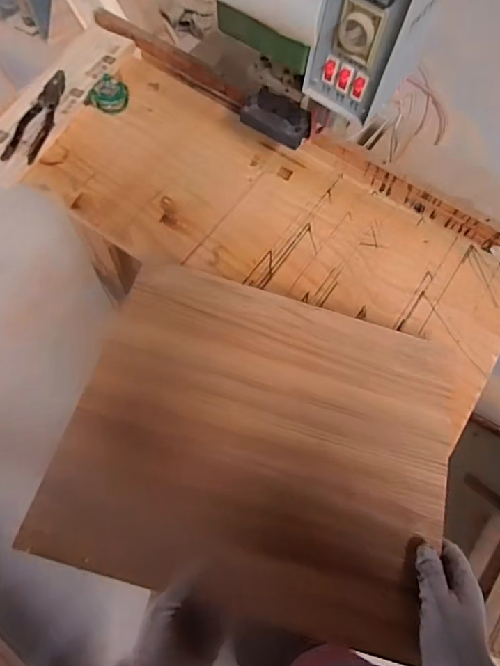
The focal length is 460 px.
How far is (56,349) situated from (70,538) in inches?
49.74

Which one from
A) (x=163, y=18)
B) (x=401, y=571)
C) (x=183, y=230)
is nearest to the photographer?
(x=401, y=571)

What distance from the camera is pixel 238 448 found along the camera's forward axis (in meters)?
0.510

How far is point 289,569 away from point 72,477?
23.8cm

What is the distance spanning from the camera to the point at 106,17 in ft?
2.734

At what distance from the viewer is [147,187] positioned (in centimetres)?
72.3

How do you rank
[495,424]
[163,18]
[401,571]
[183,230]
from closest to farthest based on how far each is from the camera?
[401,571] < [183,230] < [495,424] < [163,18]

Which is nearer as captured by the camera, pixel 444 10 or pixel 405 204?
pixel 405 204

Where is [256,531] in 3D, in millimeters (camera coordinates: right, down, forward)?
(7, 208, 486)

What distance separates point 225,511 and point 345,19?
1.671 feet

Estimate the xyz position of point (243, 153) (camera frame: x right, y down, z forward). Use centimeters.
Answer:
(-1.1, -29.6, 76.1)

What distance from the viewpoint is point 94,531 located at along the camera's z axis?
0.455 meters

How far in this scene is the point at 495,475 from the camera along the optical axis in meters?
1.290

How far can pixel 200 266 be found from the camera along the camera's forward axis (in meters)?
0.663

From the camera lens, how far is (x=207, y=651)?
16.31 inches

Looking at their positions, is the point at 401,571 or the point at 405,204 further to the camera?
the point at 405,204

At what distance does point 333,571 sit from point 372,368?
225mm

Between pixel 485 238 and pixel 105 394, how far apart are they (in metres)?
0.602

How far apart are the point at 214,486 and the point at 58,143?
1.944 feet

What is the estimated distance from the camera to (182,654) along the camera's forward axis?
40.4 cm

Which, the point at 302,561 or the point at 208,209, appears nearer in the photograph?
the point at 302,561

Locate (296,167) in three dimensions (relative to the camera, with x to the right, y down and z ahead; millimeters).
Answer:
(75, -269, 749)

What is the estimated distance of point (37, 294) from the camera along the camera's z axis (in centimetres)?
158.7
